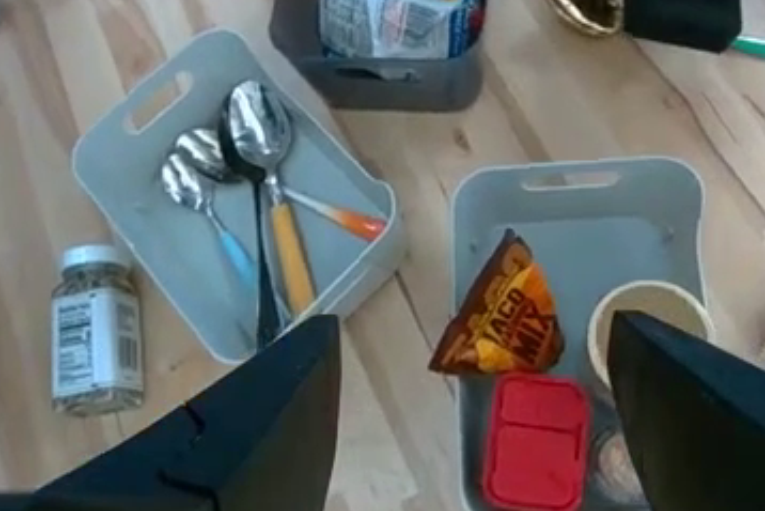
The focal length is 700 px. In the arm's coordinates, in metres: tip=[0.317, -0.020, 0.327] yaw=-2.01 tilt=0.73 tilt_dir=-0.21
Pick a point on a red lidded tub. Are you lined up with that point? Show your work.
Red lidded tub: pixel (533, 445)
Going straight down, the gripper lands at: (547, 443)
Gap right in the picture ≈ -0.007 m
Gap up in the picture ≈ -0.001 m
Picture right, in the arm's axes = (cos(yaw), sin(yaw)) = (cos(-2.01), sin(-2.01)) = (-0.425, -0.905)
Picture up, in the arm's axes = (-sin(yaw), cos(yaw)) = (0.905, -0.425)
Move = gap right × picture right + gap up × picture up = -0.007 × (-0.425, -0.905) + (-0.001) × (0.905, -0.425) = (0.002, 0.007) m
New position = tip + move = (0.317, -0.020) + (0.002, 0.007) = (0.319, -0.013) m
Length of the move = √(0.002² + 0.007²) = 0.007 m
Lined up (within 0.02 m)? 0.007 < 0.02, so yes
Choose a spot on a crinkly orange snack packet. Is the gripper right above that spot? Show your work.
Crinkly orange snack packet: pixel (496, 315)
Going straight down, the gripper lands at: (547, 443)
Gap right in the picture ≈ -0.023 m
Gap up in the picture ≈ 0.067 m
Picture right, in the arm's axes = (cos(yaw), sin(yaw)) = (cos(-2.01), sin(-2.01)) = (-0.425, -0.905)
Picture up, in the arm's axes = (-sin(yaw), cos(yaw)) = (0.905, -0.425)
Move = gap right × picture right + gap up × picture up = -0.023 × (-0.425, -0.905) + 0.067 × (0.905, -0.425) = (0.070, -0.008) m
New position = tip + move = (0.317, -0.020) + (0.070, -0.008) = (0.387, -0.028) m
Length of the move = √(0.070² + (-0.008)²) = 0.070 m
Lined up (within 0.02 m)? 0.070 ≥ 0.02, so no
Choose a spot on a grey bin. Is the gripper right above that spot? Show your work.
Grey bin: pixel (567, 204)
Going straight down, the gripper lands at: (547, 443)
Gap right in the picture ≈ 0.019 m
Gap up in the picture ≈ 0.147 m
Picture right, in the arm's axes = (cos(yaw), sin(yaw)) = (cos(-2.01), sin(-2.01)) = (-0.425, -0.905)
Picture up, in the arm's axes = (-sin(yaw), cos(yaw)) = (0.905, -0.425)
Move = gap right × picture right + gap up × picture up = 0.019 × (-0.425, -0.905) + 0.147 × (0.905, -0.425) = (0.125, -0.080) m
New position = tip + move = (0.317, -0.020) + (0.125, -0.080) = (0.442, -0.100) m
Length of the move = √(0.125² + (-0.080)²) = 0.148 m
Lined up (within 0.02 m)? 0.148 ≥ 0.02, so no
